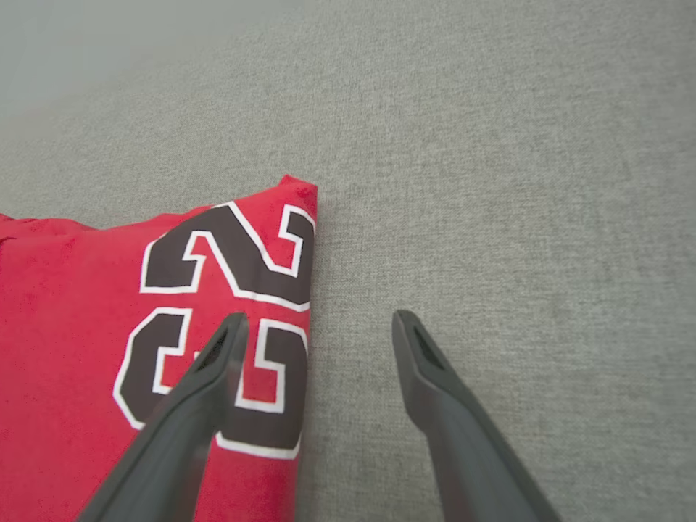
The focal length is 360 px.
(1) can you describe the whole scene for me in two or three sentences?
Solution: a red piece of clothing with a large black number outlined in white lies folded on the left side of a plain grey, fabric-like surface. two dark gripper fingers reach in from the bottom, one overlapping the clothing and the other over the bare surface. the rest of the surface is empty.
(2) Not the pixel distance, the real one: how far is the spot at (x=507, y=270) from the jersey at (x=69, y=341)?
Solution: 18.0 cm.
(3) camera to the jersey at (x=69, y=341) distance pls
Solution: 14.1 cm.
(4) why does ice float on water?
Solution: ice is less dense than liquid water because water expands when it freezes.
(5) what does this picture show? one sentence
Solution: a folded red jersey with a black and white number lies on a grey fabric-like surface, with two dark gripper fingers in front.
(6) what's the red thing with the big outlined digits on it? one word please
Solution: jersey
